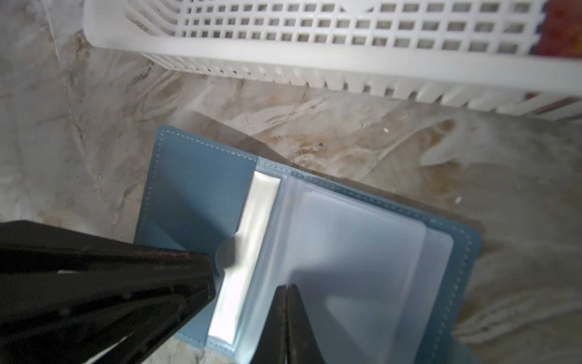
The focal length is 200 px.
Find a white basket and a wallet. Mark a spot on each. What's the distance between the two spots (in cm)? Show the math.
White basket: pixel (459, 32), depth ≈ 8.6 cm
Wallet: pixel (376, 261), depth ≈ 8.8 cm
Gap in the image plane ≈ 9.7 cm
Depth gap = 8.8 − 8.6 = 0.2 cm
Distance = √(gap in the image plane² + depth gap²) = √(9.7² + 0.2²) = 9.7 cm
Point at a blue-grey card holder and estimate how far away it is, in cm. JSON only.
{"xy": [201, 172], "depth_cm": 11.1}
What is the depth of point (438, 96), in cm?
8.8
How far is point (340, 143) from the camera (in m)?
0.102
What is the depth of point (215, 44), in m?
0.078
